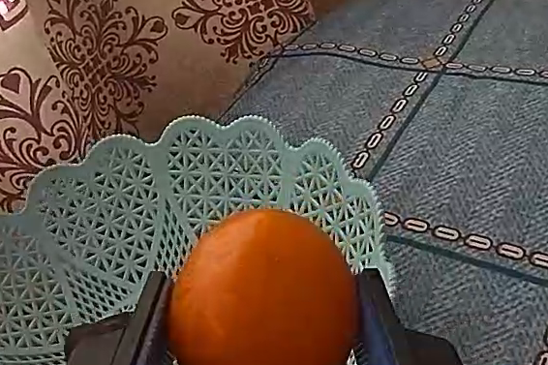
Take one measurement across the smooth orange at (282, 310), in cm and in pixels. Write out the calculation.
True span ≈ 3.4 cm
Edge pixels: (169, 310), (357, 310)
Span in pixels = 357 - 169 = 188 px
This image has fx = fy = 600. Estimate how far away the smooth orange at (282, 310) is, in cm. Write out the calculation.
Depth = focal length × true span / span in pixels = 600 × 3.4 / 188 = 10.9 cm
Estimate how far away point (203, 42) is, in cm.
49.6
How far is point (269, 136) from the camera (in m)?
0.278
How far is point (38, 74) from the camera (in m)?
0.307
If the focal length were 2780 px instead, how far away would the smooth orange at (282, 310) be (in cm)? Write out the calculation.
Depth = focal length × true span / span in pixels = 2780 × 3.4 / 188 = 50.3 cm
